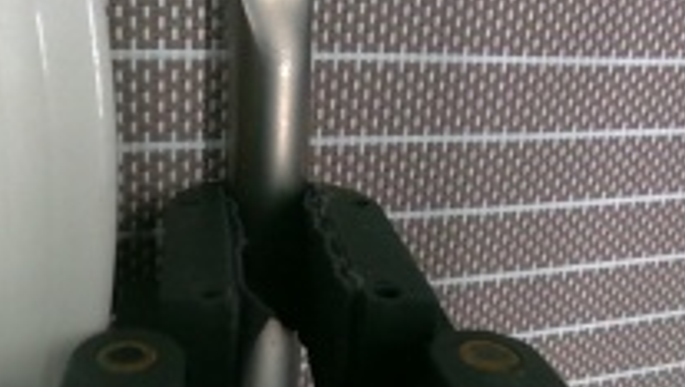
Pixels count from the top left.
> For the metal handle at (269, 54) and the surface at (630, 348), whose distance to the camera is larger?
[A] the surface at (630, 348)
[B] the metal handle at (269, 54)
A
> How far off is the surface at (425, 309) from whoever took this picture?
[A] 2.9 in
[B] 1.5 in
A
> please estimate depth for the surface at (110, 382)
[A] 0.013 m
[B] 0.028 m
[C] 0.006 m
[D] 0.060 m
D
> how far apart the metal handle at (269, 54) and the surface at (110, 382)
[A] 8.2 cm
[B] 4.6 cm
B
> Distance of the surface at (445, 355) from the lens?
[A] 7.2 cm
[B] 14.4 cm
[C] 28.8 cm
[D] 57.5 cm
A
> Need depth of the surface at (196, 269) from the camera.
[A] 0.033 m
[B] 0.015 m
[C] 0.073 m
C
